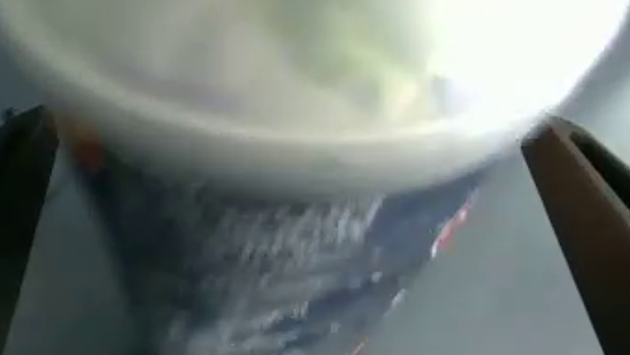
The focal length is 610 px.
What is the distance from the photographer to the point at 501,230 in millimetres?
288

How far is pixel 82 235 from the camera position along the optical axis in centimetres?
26.5

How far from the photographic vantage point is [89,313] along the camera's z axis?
249mm

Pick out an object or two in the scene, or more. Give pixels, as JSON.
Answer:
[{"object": "can", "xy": [287, 274]}]

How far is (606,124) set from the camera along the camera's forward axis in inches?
12.77

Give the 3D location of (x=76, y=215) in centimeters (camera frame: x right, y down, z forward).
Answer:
(-10.9, 1.7, 26.9)

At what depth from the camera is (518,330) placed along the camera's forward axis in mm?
263

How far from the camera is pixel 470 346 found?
0.258 metres

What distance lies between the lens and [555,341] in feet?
0.860

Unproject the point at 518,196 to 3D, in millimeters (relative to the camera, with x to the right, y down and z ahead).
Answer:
(95, 9, 298)

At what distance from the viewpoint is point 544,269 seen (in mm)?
279
